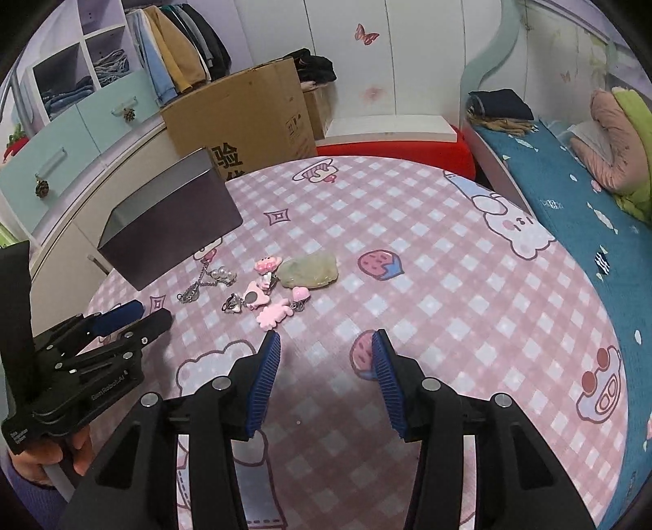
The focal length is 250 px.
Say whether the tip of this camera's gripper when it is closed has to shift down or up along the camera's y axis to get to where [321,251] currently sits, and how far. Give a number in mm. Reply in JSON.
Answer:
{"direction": "up", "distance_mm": 54}

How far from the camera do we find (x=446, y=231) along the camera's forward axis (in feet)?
0.60

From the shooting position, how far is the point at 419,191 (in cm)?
21.8

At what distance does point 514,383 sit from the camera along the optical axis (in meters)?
0.11

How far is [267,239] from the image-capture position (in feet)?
0.71

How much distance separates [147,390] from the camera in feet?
0.47

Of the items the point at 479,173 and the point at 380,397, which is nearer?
the point at 380,397

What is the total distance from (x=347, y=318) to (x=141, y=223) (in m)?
0.19

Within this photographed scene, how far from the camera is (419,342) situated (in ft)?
0.45

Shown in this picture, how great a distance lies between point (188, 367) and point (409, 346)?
15.1 cm

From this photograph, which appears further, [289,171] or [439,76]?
[439,76]

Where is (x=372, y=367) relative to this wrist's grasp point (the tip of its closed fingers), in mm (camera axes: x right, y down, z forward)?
(24, 17, 5)

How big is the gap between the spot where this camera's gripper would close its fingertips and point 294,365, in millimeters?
31

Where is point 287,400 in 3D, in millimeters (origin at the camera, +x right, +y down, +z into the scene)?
(-23, 73, 130)

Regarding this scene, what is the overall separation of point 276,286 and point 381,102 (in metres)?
1.40

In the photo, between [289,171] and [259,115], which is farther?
[259,115]

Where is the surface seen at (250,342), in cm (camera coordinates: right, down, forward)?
(-5.1, 4.6, 15.8)

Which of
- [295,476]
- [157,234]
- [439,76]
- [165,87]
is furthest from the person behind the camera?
[439,76]

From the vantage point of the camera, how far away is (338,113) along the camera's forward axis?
4.065 ft

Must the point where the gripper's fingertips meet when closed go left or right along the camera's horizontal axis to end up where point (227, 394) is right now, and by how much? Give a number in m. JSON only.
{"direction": "left", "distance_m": 0.034}

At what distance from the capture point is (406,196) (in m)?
0.22

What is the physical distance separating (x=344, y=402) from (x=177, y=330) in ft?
0.47

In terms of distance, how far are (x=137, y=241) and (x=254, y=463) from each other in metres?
0.21

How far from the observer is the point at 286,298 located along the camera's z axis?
17.4 centimetres

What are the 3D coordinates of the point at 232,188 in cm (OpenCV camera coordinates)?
(-12.0, -10.8, 29.3)

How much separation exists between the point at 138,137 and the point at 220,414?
1.10 metres

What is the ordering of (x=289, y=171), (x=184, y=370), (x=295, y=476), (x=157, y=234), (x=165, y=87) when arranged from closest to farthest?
(x=295, y=476) < (x=184, y=370) < (x=157, y=234) < (x=289, y=171) < (x=165, y=87)
